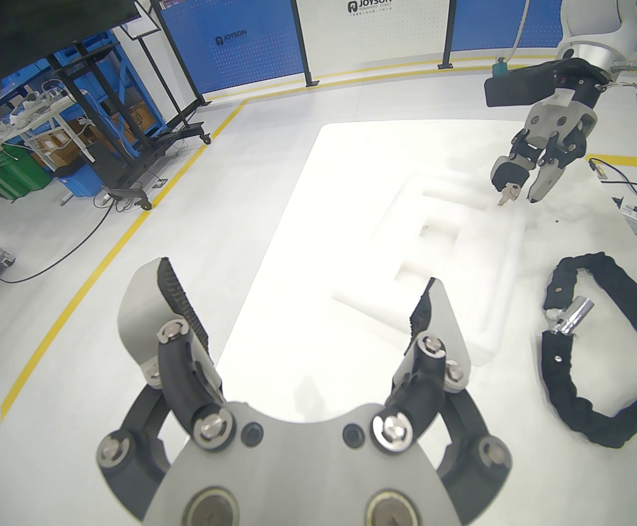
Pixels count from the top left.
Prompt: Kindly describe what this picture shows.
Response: A gripper in the foreground faces a white table on which a black fabric-covered loop lies, while a second robot gripper holds a small object above the table in a workshop with marked floors.

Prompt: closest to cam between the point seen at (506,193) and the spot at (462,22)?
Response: The point seen at (506,193)

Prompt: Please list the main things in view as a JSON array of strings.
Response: ["gripper in the foreground", "second robot gripper", "white table", "white tray-like form with recesses", "black fabric-covered loop with a silver cylinder", "blue and white partition panels", "black wheeled stand", "white cart", "green bin", "yellow floor lines"]

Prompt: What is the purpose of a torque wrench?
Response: A torque wrench is used to tighten a fastener to a specified torque.

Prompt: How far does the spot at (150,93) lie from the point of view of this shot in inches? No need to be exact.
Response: About 99 inches

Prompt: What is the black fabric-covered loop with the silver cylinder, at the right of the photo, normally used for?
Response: It appears to be a chain lock, which is normally used to secure a bicycle or similar item against theft.

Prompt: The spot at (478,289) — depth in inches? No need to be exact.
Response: About 11 inches

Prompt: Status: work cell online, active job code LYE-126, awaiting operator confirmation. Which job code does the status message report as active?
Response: The job code is LYE-126.

